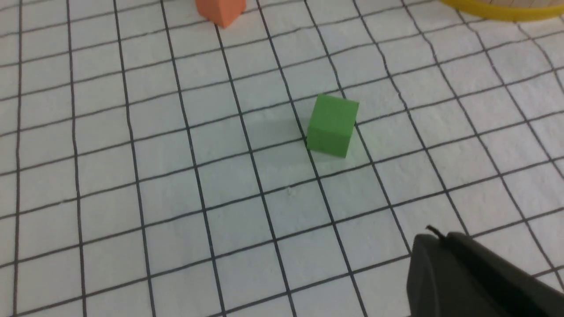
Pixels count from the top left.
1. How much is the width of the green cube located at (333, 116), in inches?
1.3 inches
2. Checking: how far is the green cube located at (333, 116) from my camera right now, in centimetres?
31.3 centimetres
